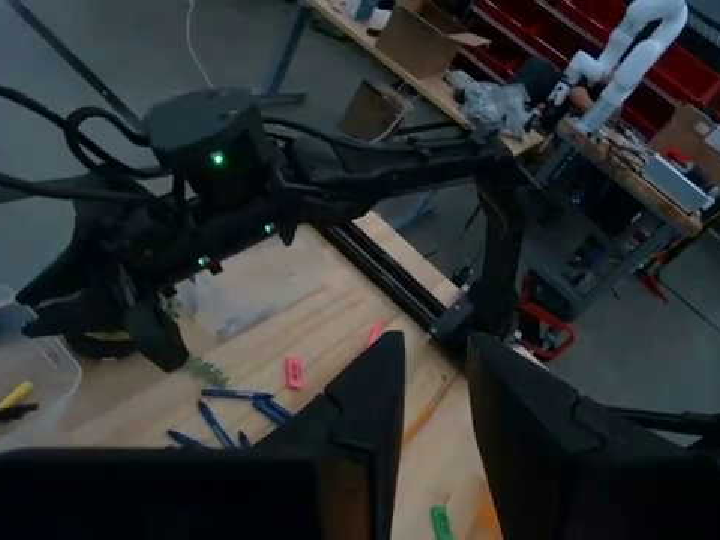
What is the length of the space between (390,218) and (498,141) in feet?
7.766

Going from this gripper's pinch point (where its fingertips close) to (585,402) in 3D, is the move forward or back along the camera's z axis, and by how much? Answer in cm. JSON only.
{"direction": "back", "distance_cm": 3.9}

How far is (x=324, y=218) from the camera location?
40.1 cm

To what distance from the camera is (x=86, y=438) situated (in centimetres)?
48.9

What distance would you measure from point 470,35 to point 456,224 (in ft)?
3.935

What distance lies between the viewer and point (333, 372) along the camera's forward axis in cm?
69.2

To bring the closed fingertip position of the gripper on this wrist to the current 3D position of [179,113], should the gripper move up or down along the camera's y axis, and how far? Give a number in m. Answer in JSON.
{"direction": "up", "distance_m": 0.130}

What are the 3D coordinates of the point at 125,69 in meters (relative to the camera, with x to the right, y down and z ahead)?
(-1.252, -1.074, 2.695)

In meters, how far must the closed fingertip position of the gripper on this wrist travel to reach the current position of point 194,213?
0.311

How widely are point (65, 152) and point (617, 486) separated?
2.410 meters

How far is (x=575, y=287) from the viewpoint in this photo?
8.651 ft

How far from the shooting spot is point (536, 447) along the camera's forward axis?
6.6 centimetres

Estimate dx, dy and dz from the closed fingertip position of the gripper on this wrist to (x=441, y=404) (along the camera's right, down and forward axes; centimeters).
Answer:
(11.0, 18.9, 63.9)

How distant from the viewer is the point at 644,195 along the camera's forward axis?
6.444ft

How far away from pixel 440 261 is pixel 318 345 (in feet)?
7.005

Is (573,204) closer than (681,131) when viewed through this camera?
No

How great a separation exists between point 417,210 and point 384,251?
6.528 feet

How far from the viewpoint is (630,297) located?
3762 mm

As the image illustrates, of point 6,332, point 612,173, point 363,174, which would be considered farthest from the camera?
point 612,173

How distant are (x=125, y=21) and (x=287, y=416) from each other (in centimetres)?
326.5

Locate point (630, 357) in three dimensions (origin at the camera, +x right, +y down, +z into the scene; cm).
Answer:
(178.5, 57.9, 305.5)

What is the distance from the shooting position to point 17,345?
519 millimetres

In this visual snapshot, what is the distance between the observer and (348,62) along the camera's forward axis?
4450mm

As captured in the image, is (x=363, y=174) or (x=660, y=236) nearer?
(x=363, y=174)

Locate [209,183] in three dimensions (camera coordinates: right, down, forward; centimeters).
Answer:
(-10.5, -6.1, 35.1)

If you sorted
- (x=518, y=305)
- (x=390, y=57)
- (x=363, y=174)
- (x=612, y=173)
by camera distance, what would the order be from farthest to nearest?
(x=390, y=57), (x=612, y=173), (x=518, y=305), (x=363, y=174)

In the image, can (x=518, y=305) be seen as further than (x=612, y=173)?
No
